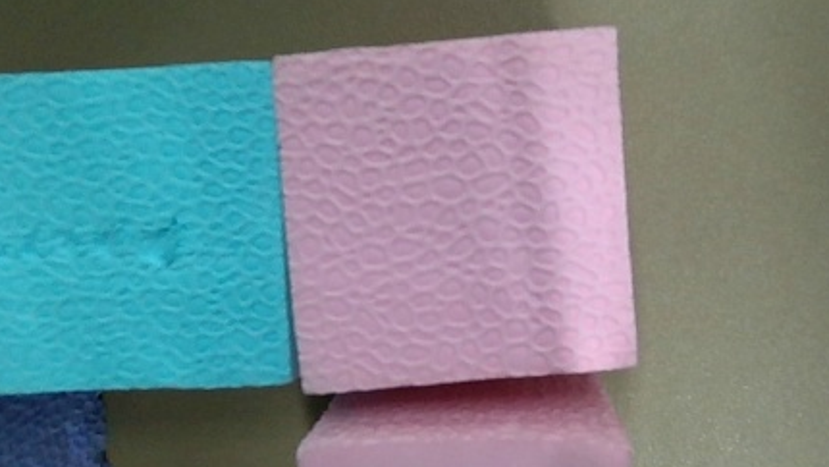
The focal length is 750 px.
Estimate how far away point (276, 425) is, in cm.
19.7
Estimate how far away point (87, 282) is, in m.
0.134
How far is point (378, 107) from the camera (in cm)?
13.0
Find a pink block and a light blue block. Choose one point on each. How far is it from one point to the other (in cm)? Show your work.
Pink block: pixel (454, 170), depth ≈ 13.0 cm
Light blue block: pixel (120, 190), depth ≈ 13.3 cm
Difference across the image ≈ 6.0 cm
Depth difference = 13.3 - 13.0 = 0.3 cm
Distance = √(difference across the image² + depth difference²) = √(6.0² + 0.3²) = 6.0 cm
